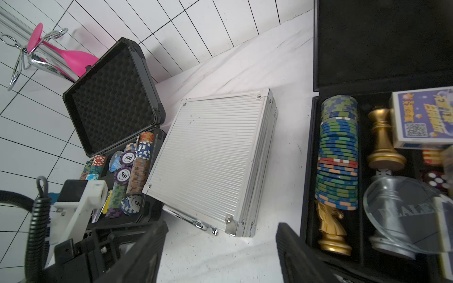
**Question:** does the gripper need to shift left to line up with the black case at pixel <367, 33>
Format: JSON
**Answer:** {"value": false}

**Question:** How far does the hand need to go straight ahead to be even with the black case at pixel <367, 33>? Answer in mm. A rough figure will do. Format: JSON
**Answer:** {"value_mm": 171}

